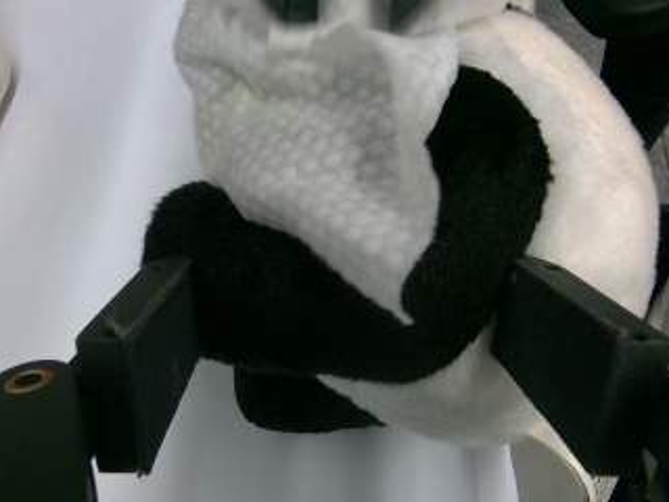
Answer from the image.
Looking at this photo, what's the depth of pixel (x=573, y=47) in centimetres? Tell me briefly.
108.7cm from the camera.
how far away is the plush @ (x=325, y=314) from the camera in this shot
(in centimetres) Tell me briefly.
Maybe 10.4cm.
How far into the scene is pixel (x=483, y=160), counting from the camera in centimetres? Tell me briefly.
It's 10.2cm away.
Kindly provide the distance between pixel (x=483, y=160) and pixel (x=300, y=118). (in centimetres) Tell me briefly.
Roughly 4.2cm.
The white textured wipe @ (x=325, y=147) is how far from the camera in centimetres? Tell me briefly.
The depth is 10.1cm.
